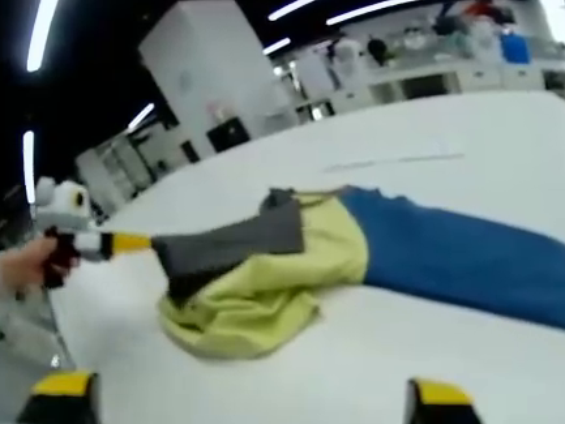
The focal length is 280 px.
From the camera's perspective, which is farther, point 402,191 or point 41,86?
point 41,86

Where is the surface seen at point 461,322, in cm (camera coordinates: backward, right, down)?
(-16.8, 14.3, 7.9)

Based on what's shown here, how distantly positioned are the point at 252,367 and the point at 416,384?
166 millimetres

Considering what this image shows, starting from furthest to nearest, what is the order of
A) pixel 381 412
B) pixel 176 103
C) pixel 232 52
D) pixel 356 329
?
1. pixel 176 103
2. pixel 232 52
3. pixel 356 329
4. pixel 381 412

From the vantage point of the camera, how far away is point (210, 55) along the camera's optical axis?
259.8cm

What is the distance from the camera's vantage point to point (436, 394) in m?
0.073

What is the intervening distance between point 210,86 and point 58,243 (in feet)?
9.822

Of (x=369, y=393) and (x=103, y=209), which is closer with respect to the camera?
(x=369, y=393)

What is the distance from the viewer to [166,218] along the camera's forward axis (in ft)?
2.666

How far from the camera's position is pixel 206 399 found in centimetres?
19.2

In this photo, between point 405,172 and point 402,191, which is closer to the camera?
point 402,191

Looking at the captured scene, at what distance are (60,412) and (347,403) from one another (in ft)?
0.567

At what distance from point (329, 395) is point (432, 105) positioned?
2.954 ft

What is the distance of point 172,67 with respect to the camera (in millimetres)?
2866

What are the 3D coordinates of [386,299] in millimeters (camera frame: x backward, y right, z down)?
(-225, 96, 75)

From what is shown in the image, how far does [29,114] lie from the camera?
9.088ft

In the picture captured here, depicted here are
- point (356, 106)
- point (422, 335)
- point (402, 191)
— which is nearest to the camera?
point (422, 335)

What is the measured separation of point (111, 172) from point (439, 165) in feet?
19.362

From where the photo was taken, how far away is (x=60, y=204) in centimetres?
28.2

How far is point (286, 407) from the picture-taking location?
16.6cm

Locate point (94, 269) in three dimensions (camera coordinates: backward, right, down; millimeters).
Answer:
(-709, -594, 168)

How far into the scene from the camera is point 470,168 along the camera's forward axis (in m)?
0.351

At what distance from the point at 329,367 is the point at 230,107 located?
3031 mm
